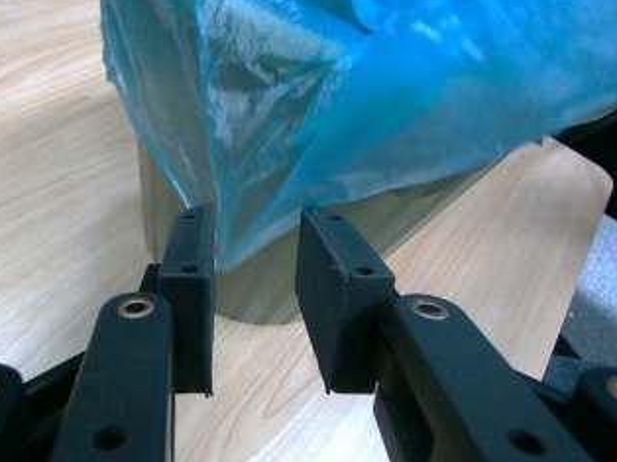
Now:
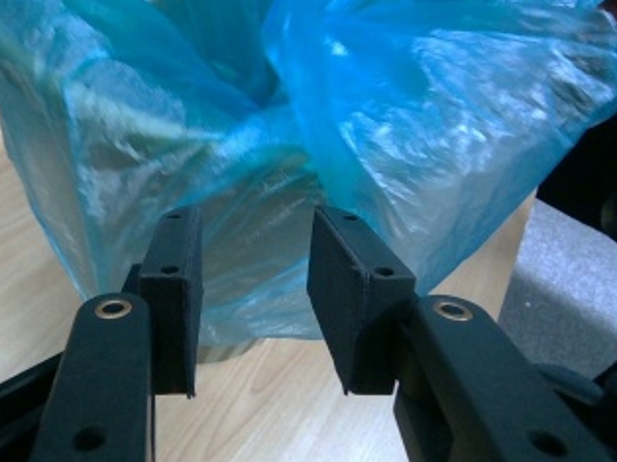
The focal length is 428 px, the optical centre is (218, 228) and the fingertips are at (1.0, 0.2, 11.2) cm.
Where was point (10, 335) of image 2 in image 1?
[78, 278]
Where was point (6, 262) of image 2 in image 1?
[75, 208]
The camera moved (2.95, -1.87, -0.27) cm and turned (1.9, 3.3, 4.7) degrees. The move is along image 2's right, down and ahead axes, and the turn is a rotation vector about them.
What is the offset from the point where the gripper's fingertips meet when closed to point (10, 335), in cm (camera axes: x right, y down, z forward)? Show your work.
Same point in image 1: (78, 278)
Lens distortion: small
Without the rotation = (78, 278) rotated by (-1.9, -3.3, -4.7) degrees = (55, 306)
Disparity in x = 55 − 10 = 45 px
Pixels from centre = 55 − 218 = -163 px
Depth = (focal length × move right − pixels from centre × move ahead) / disparity = (428 × 2.95 − (-163) × (-0.27)) / 45 = (1262.6 − 44.01) / 45 = 1218.59 / 45 = 27.1 cm
Right of the camera = (x − centre x) × depth / focal length = (10 − 218) × 27.1 / 428 = -13.2 cm
Down from the camera = (y − centre y) × depth / focal length = (335 − 228) × 27.1 / 428 = 6.8 cm
From the fingertips = (right, down, depth) − fingertips = (-13.2, 6.8, 27.1) − (1.0, 0.2, 11.2) = (-14.2, 6.6, 15.9) cm
Would closing now pinch that exact spot? no
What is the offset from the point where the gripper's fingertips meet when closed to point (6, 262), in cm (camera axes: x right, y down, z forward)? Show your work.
Same point in image 1: (75, 208)
Lens distortion: small
Without the rotation = (75, 208) rotated by (-1.9, -3.3, -4.7) degrees = (47, 235)
Disparity in x = 47 − 6 = 41 px
Pixels from centre = 47 − 218 = -171 px
Depth = (focal length × move right − pixels from centre × move ahead) / disparity = (428 × 2.95 − (-171) × (-0.27)) / 41 = (1262.6 − 46.17) / 41 = 1216.43 / 41 = 29.7 cm
Right of the camera = (x − centre x) × depth / focal length = (6 − 218) × 29.7 / 428 = -14.7 cm
Down from the camera = (y − centre y) × depth / focal length = (262 − 228) × 29.7 / 428 = 2.4 cm
From the fingertips = (right, down, depth) − fingertips = (-14.7, 2.4, 29.7) − (1.0, 0.2, 11.2) = (-15.7, 2.2, 18.5) cm
Would closing now pinch that exact spot? no
